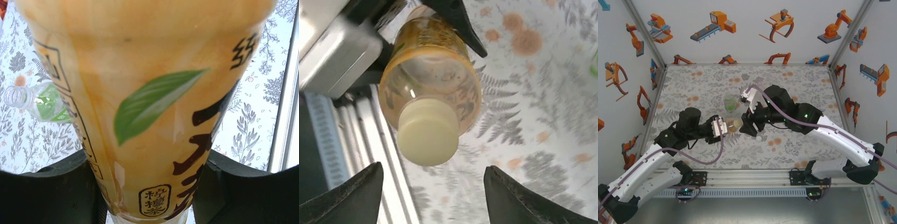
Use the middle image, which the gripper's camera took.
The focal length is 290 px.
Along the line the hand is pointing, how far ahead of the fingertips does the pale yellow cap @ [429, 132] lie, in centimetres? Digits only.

0.8

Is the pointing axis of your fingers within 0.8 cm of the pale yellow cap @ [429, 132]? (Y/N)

N

